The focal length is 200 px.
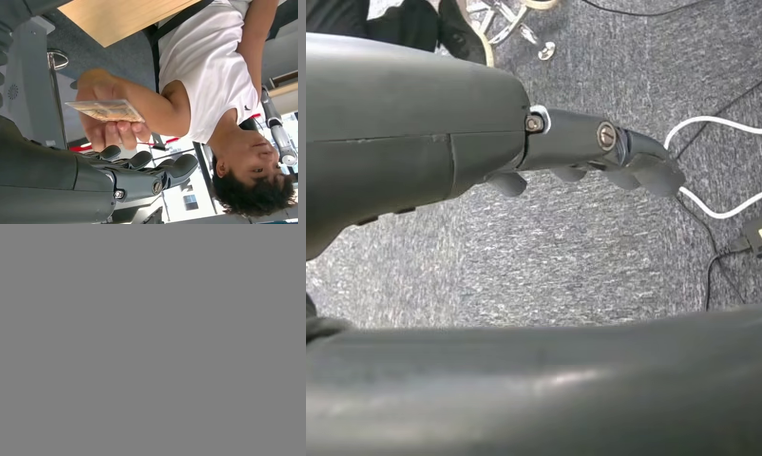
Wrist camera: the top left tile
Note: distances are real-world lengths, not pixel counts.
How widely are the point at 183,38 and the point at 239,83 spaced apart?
242mm

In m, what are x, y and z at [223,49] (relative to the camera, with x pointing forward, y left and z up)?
(0.677, -0.244, 0.206)

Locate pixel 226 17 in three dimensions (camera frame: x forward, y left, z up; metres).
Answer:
(0.701, -0.264, 0.323)

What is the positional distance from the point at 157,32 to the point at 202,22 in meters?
0.161

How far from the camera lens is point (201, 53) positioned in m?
0.663

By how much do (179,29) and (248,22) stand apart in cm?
27.4

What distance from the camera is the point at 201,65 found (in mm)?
641

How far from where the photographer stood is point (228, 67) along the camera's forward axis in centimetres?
67.7

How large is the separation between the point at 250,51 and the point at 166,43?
0.305 meters

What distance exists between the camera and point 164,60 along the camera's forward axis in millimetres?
726

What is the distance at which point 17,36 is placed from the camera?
1158mm

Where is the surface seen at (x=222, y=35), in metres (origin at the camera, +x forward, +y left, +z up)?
(0.685, -0.244, 0.254)

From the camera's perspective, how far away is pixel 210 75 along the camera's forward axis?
2.124 ft

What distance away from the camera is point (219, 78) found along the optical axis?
0.663 m

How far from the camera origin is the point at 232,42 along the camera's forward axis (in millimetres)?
702

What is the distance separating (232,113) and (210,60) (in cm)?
19.2

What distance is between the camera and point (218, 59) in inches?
26.09
